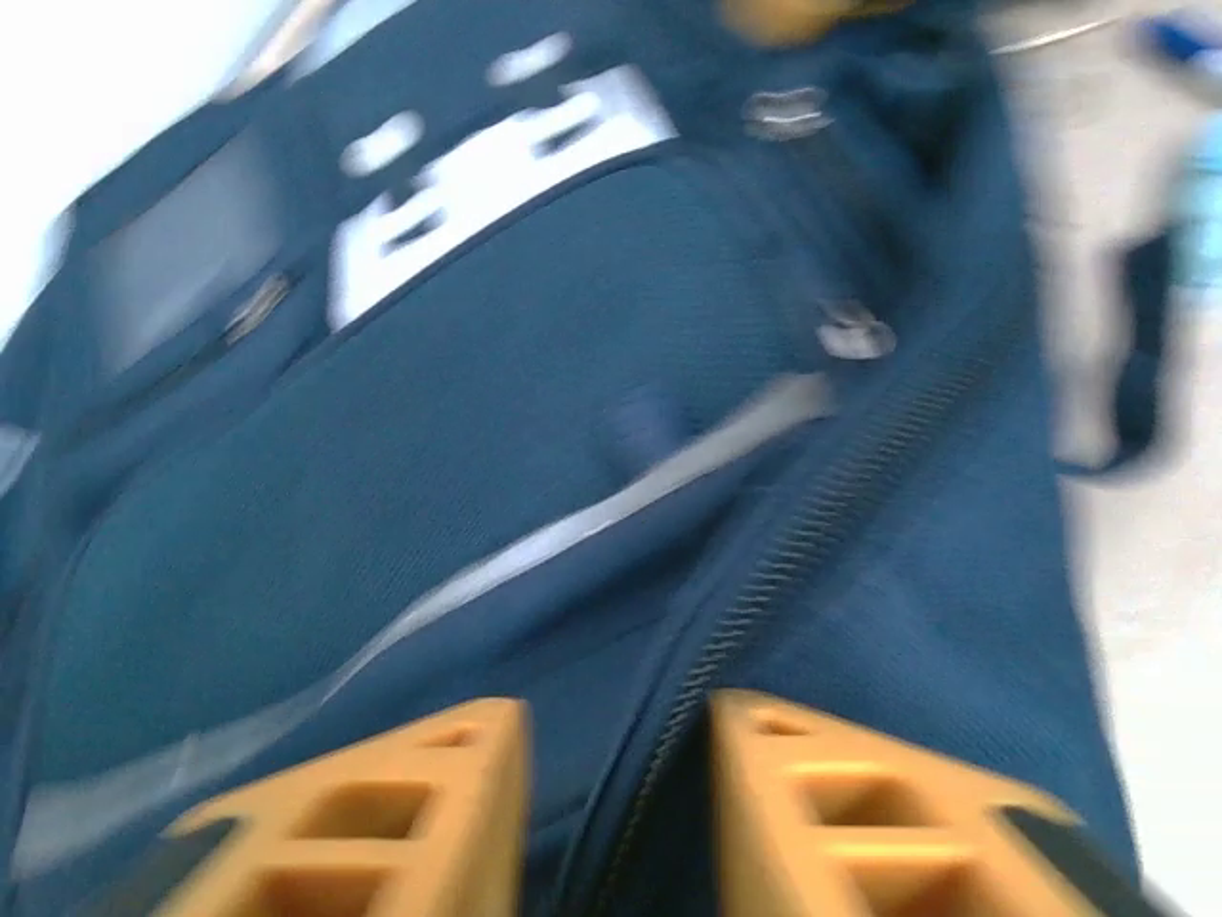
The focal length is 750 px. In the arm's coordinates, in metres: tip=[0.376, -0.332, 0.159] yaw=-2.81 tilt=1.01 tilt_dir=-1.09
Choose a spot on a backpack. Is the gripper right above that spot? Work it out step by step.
Backpack: at (478, 478)
Spot straight below the gripper: (619, 736)
Gap right in the image ≈ -0.051 m
Gap up in the image ≈ 0.076 m
Image right, in the arm's axes = (cos(yaw), sin(yaw)) = (cos(-2.81), sin(-2.81)) = (-0.946, -0.326)
Image up, in the arm's axes = (-sin(yaw), cos(yaw)) = (0.326, -0.946)
Move = gap right × image right + gap up × image up = -0.051 × (-0.946, -0.326) + 0.076 × (0.326, -0.946) = (0.073, -0.055) m
New position = tip + move = (0.376, -0.332) + (0.073, -0.055) = (0.449, -0.387) m
Length of the move = √(0.073² + (-0.055)²) = 0.091 m
Lined up (within 0.02 m)? 0.091 ≥ 0.02, so no
